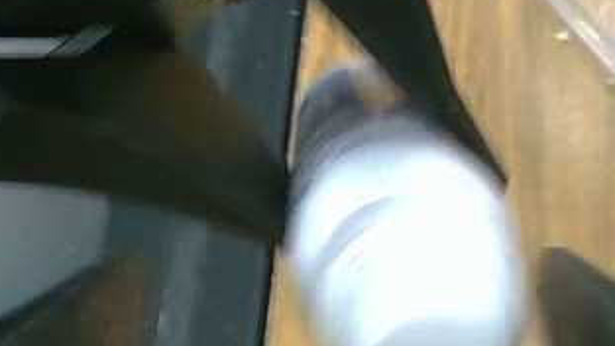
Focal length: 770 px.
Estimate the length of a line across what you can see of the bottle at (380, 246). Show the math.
Real size ≈ 3.8 cm
Edges: (295, 273), (505, 209)
Size in pixels = √((505 − 295)² + (273 − 209)²) = 220 px
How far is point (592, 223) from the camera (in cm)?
31.1
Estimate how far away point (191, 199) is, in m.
0.16
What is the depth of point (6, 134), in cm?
11.6
